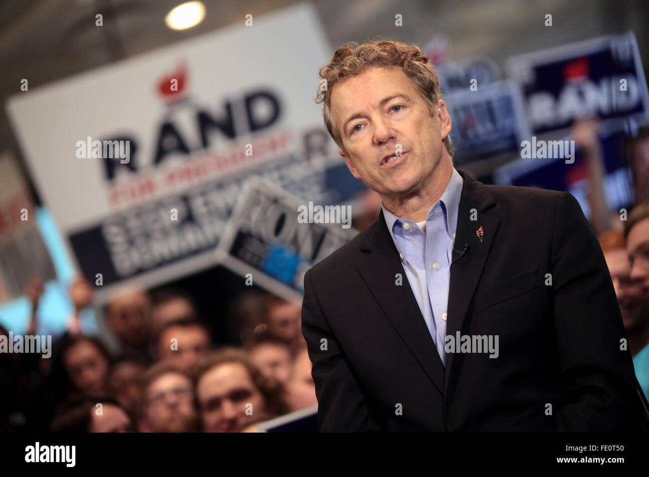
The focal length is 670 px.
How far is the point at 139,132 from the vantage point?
395 centimetres

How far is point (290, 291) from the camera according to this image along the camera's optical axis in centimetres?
379

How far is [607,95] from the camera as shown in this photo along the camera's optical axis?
11.6 feet

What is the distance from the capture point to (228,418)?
3.40m

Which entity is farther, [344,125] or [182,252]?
[182,252]

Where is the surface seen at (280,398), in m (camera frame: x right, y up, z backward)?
(-0.23, -0.84, -3.52)

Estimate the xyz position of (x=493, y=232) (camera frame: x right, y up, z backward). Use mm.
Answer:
(416, 14, -1651)

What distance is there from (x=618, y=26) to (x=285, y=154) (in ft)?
6.32

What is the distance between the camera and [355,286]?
5.82 feet

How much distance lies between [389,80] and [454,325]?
0.64m

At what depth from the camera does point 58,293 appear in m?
4.07

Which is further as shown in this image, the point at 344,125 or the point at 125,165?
the point at 125,165

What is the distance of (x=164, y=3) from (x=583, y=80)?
96.5 inches

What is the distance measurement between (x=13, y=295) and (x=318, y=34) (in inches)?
98.5

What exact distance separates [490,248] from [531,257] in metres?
0.10

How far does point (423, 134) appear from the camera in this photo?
1.73 m

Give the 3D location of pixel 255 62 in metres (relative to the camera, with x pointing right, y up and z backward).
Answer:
(-0.40, 1.02, -3.88)

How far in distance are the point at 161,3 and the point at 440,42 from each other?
169 cm

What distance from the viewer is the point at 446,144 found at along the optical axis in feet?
6.36

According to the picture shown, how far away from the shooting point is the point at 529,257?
1.60 meters

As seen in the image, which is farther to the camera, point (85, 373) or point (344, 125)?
point (85, 373)
